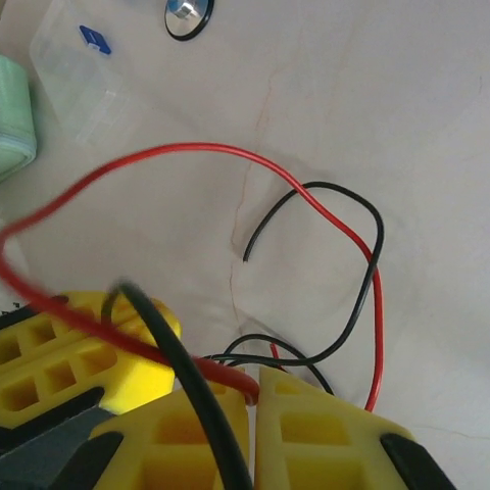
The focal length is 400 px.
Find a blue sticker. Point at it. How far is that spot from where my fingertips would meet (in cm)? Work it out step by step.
Where the fingertips would meet: pixel (251, 388), depth ≈ 9.4 cm
Blue sticker: pixel (95, 41), depth ≈ 32.4 cm
Forward = object depth - fingertip depth = 32.4 - 9.4 = 23.0 cm
Right of the fingertips ≈ -12.4 cm
Down from the fingertips ≈ -20.0 cm
Straight-line distance = sqrt(forward^2 + right^2 + down^2) = sqrt(23.0^2 + (-12.4)^2 + (-20.0)^2) = 32.9 cm
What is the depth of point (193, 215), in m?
0.28
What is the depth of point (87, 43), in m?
0.33
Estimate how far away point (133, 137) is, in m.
0.32
